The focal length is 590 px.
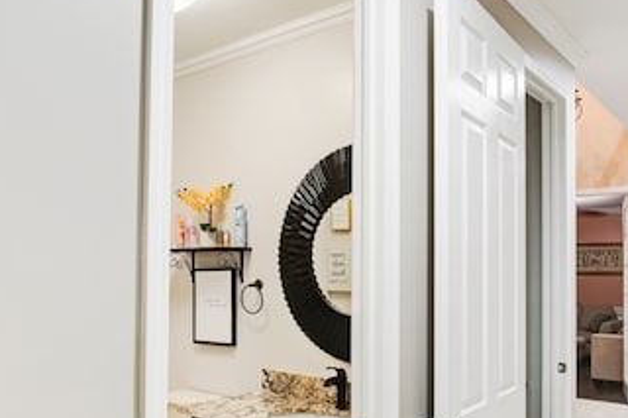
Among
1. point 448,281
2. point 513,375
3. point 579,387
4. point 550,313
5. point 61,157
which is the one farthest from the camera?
point 579,387

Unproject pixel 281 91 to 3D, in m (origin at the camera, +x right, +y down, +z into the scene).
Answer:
(-0.16, -0.58, 3.08)

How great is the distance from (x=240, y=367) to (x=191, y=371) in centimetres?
43

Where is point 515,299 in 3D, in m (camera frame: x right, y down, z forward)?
(0.75, 0.34, 2.15)

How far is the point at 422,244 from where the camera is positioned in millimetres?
1831

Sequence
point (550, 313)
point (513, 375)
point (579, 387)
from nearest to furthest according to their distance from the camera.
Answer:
point (513, 375) < point (550, 313) < point (579, 387)

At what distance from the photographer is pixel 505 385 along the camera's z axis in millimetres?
2024

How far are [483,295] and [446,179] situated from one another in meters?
0.44

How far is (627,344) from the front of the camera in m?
6.20

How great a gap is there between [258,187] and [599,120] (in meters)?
4.81

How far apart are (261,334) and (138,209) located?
80.5 inches

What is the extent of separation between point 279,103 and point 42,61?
2.17 metres

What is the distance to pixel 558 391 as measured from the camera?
289 cm

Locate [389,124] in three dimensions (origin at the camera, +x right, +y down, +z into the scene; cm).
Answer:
(22, -23, 169)

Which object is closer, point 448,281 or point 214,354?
point 448,281

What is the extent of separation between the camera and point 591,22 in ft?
9.42

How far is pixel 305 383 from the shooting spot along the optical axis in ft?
9.05

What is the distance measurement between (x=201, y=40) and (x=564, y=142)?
197 cm

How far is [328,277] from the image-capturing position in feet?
9.04

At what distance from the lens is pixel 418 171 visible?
183cm

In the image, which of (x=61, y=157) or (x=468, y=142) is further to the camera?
(x=468, y=142)

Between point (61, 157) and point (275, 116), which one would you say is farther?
point (275, 116)

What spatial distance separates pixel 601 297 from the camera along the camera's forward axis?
8.80 meters
